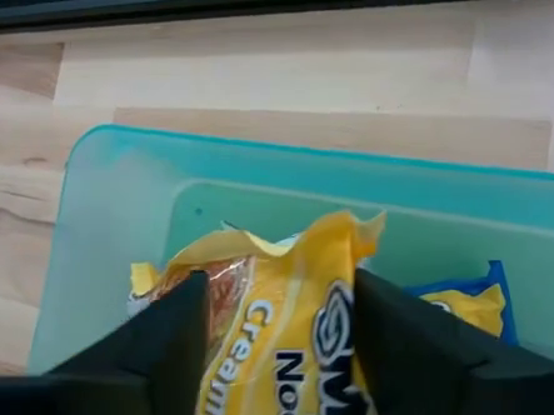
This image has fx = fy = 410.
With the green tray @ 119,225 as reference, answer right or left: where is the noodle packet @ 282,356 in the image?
right
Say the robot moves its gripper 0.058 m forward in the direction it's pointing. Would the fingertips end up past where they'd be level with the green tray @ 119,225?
No.
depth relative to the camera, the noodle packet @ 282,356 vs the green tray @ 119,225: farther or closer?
closer
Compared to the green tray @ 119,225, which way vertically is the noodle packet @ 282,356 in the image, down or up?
down
